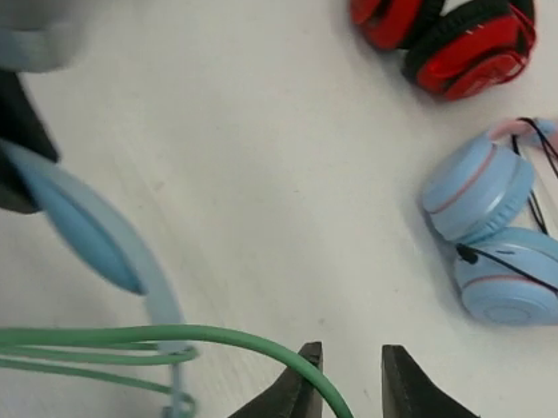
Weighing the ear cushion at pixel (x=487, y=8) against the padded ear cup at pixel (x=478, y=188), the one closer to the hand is the padded ear cup.
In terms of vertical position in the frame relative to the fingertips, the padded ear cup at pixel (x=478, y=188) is further up.
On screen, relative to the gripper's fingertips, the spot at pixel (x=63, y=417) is lower.
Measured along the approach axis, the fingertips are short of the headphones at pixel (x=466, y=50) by 29.0 centimeters.
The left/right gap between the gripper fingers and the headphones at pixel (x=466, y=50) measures 8.4 centimeters right.
